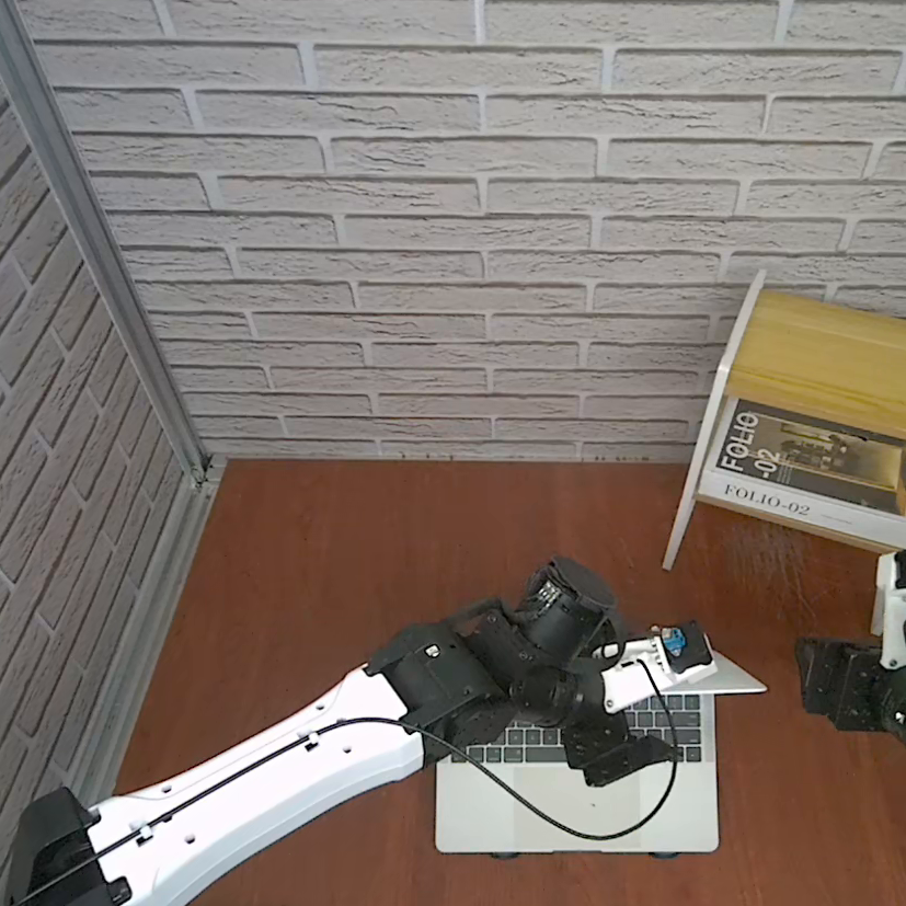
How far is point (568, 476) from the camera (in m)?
1.22
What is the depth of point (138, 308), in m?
1.04
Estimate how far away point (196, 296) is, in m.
1.05
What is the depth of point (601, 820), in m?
0.85
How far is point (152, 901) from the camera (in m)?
0.41
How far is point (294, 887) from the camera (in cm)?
83.8
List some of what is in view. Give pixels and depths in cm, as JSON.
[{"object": "Folio 02 book", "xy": [773, 457], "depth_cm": 96.2}]
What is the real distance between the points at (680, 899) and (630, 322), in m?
0.71
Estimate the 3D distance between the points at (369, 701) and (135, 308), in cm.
79.6
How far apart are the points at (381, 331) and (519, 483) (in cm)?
30.1
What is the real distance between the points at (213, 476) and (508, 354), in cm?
50.7
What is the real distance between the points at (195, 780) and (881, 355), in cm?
80.5
